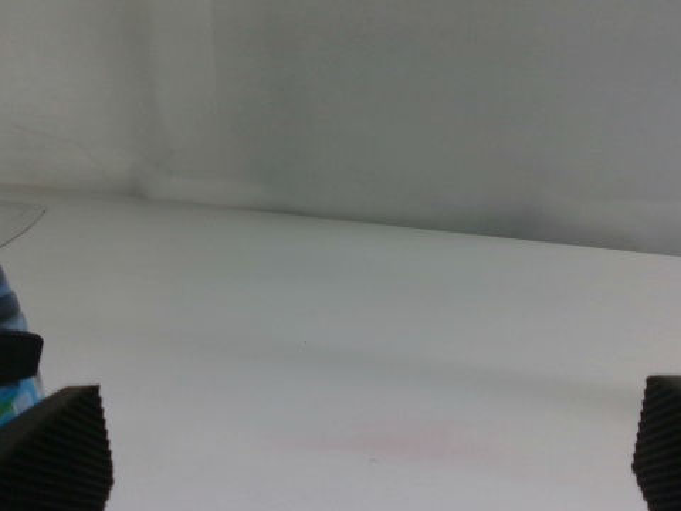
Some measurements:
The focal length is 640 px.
- What depth would a depth sensor at the camera report for point 640,192? (in centimetres) Just the number.
= 54.8
- Which is nearer to the camera, would you say: point 622,359 or point 187,37?
= point 622,359
- What depth does the camera see point 473,388 at? (in centimetres) Just the number.
= 40.1
- Estimate depth: point 531,344. (in centimetres) Just the number.
= 44.1
- From the camera, how far is point 253,239? (in centimetres) Just the number.
= 58.1
- how far away is point 342,144 from the camera in this shot
(in centimetres) Just the number.
= 57.6
